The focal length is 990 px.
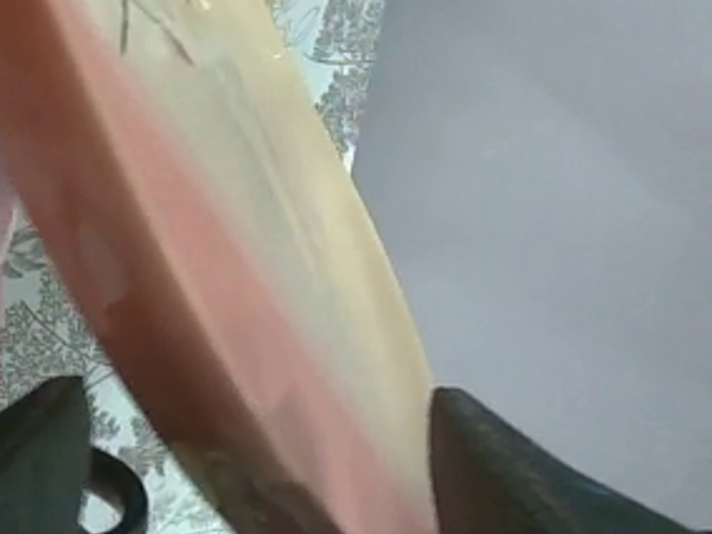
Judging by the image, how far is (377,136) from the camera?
476mm

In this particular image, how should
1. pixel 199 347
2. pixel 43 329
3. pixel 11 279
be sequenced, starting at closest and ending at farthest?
pixel 199 347 → pixel 11 279 → pixel 43 329

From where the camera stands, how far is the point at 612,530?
91 millimetres

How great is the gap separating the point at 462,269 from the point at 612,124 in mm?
100

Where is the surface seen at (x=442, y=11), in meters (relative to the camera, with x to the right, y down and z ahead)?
(0.038, -0.114, 0.448)

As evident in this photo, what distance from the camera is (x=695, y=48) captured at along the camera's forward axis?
41.5 cm

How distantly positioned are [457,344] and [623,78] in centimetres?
15.1

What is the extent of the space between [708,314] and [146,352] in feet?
1.20

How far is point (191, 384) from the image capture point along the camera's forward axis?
123mm

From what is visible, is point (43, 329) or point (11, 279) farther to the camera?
point (43, 329)

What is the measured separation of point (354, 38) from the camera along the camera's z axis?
40.8cm

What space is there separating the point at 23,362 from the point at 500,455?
0.694 feet

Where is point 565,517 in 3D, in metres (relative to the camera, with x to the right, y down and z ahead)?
(0.019, 0.024, 0.094)

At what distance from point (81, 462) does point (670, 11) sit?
1.138 ft

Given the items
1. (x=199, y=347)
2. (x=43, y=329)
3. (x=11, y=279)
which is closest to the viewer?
(x=199, y=347)

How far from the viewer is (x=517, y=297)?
0.48m

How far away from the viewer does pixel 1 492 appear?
0.10m

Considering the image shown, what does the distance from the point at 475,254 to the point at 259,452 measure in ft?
1.19

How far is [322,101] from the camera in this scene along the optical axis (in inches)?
15.86

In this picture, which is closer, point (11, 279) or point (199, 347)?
point (199, 347)

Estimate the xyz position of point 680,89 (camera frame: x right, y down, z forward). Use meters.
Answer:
(0.133, -0.073, 0.421)

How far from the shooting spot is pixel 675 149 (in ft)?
1.41
